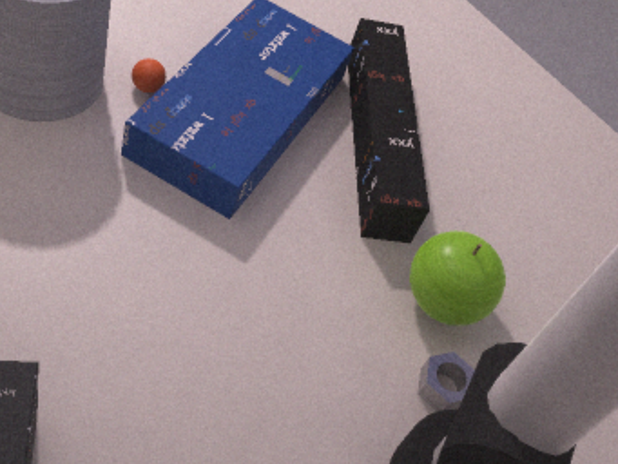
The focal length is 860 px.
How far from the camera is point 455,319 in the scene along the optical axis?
567 mm

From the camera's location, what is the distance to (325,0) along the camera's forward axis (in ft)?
2.532

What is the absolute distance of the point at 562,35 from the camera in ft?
7.717

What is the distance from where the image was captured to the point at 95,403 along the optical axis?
50.4 centimetres

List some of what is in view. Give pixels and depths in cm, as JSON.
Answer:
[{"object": "mug", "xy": [24, 35], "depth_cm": 54.4}, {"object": "nut", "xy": [448, 368], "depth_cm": 56.6}, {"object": "box", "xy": [385, 135], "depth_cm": 62.8}]

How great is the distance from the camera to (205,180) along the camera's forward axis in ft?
1.915

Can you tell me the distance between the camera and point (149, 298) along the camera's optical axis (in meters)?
0.551

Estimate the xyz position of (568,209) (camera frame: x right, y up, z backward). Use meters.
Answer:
(0.209, 0.019, -0.691)

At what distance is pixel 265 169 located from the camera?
0.621 meters

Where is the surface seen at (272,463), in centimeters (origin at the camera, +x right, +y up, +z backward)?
(-2.1, -13.3, -51.0)

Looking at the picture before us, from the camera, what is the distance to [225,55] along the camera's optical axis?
0.644 metres
